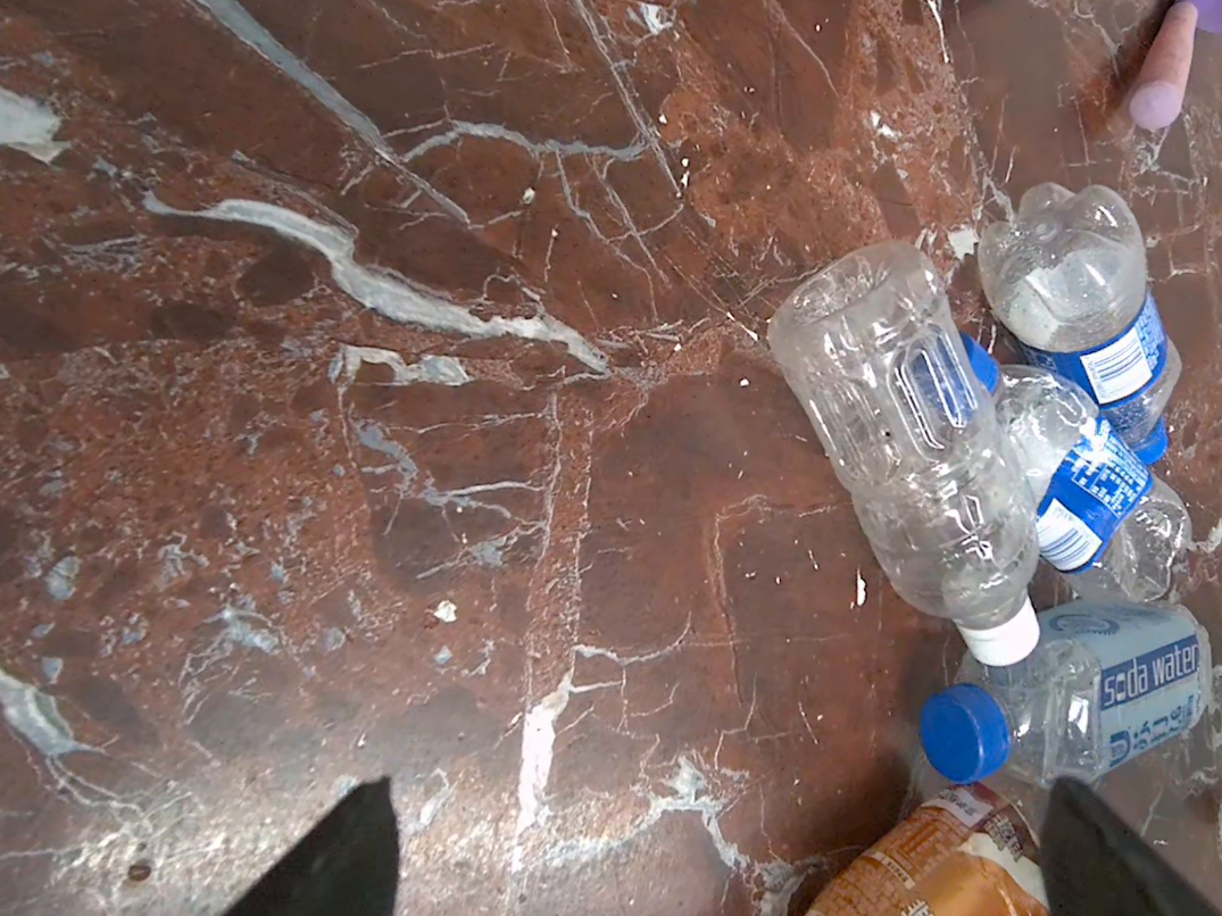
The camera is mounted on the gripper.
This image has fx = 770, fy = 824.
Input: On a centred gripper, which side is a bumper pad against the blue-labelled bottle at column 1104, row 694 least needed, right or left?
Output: Left
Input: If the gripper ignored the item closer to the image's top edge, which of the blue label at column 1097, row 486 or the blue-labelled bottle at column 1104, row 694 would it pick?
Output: The blue-labelled bottle
